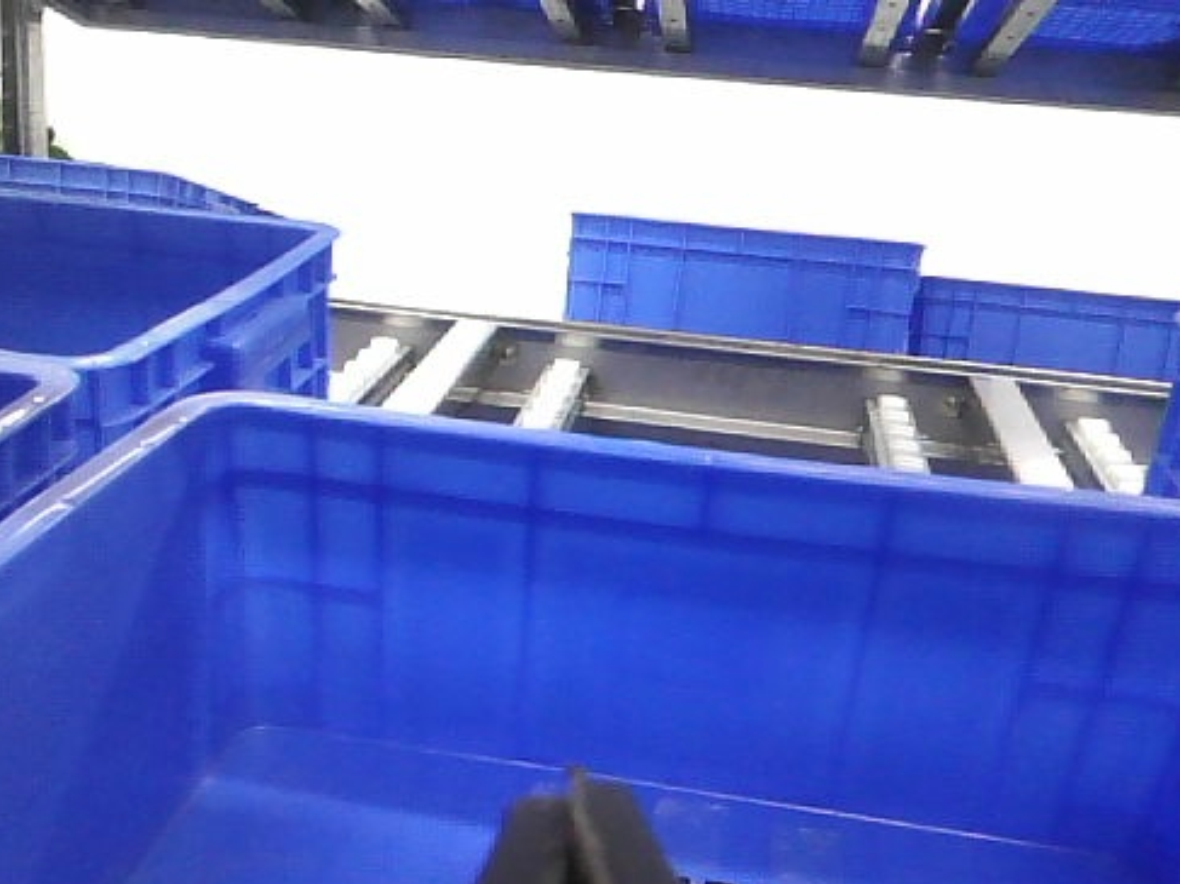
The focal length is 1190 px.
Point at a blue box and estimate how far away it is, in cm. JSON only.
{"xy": [39, 272], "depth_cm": 83.1}
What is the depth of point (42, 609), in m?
0.38
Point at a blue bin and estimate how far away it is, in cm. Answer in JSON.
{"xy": [669, 277], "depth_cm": 146.1}
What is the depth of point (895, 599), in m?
0.47
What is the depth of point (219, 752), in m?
0.53
